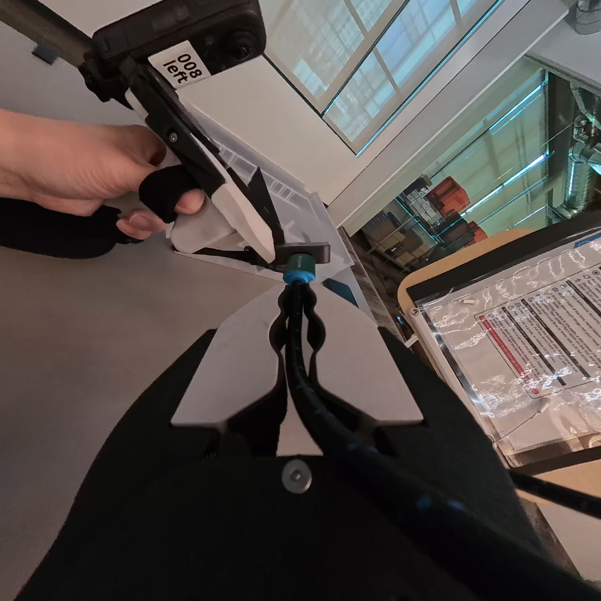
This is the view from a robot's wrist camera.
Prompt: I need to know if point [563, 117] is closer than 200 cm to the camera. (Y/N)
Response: N

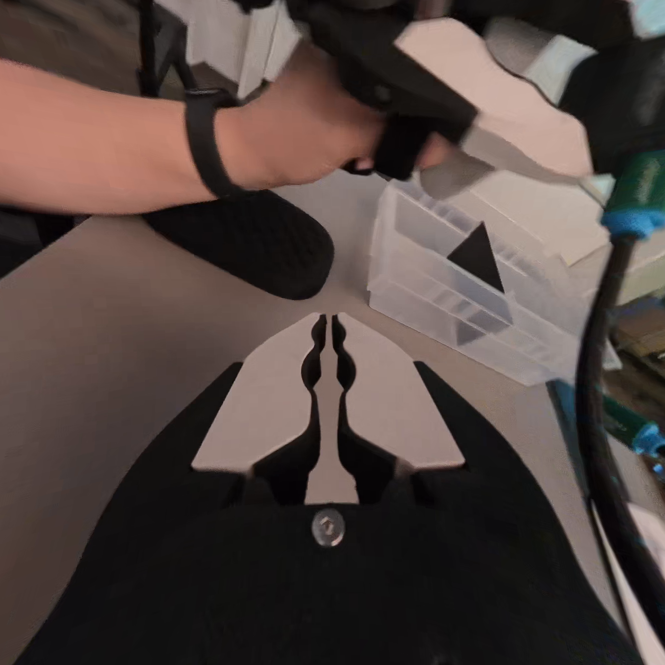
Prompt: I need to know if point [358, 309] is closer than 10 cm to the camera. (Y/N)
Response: N

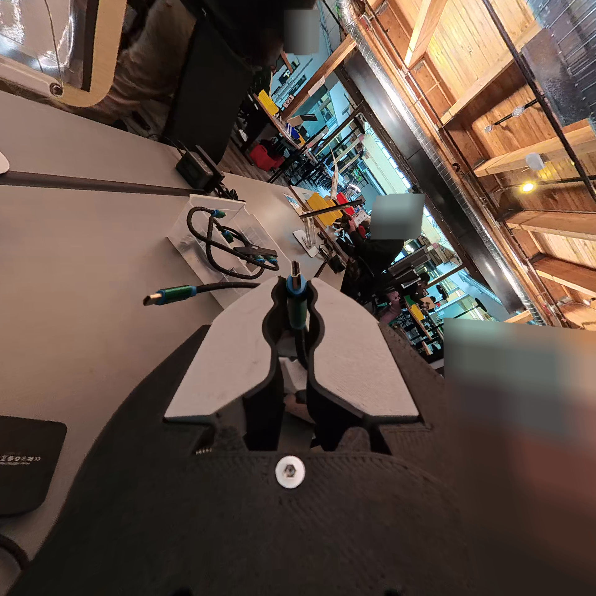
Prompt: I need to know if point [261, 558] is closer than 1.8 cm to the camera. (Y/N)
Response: N

